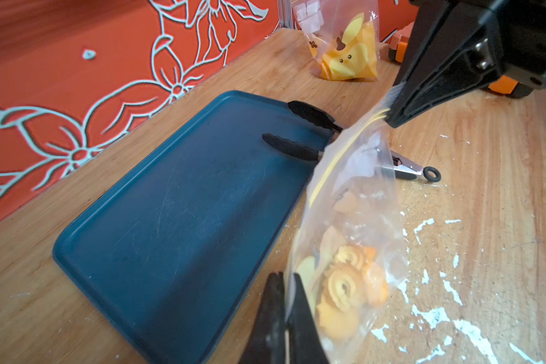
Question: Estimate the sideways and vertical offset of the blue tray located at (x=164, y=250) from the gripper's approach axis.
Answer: left: 15.3 cm, down: 13.6 cm

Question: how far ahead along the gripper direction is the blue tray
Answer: about 13.8 cm

